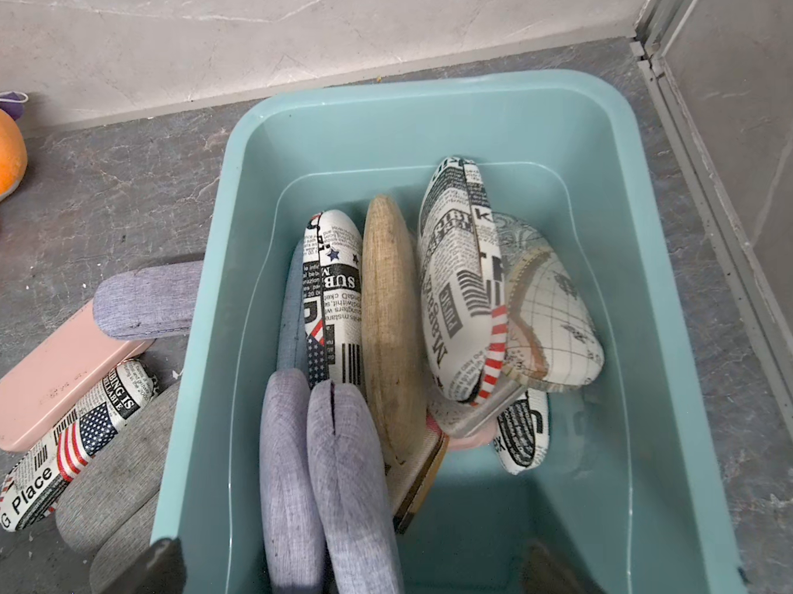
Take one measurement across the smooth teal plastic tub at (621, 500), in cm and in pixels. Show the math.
Real size ≈ 22.8 cm
Edge pixels: (183, 377), (696, 376)
Size in pixels = √((696 - 183)² + (377 - 376)²) = 513 px
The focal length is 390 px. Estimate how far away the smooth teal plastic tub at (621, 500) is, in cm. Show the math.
Depth = focal length · real size / size in pixels = 390 · 22.8 / 513 = 17.3 cm
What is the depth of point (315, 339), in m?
0.246
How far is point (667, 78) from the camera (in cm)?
46.6
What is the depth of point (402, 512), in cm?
26.4
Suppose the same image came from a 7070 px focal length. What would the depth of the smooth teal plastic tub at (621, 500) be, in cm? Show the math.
Depth = focal length · real size / size in pixels = 7070 · 22.8 / 513 = 314.2 cm
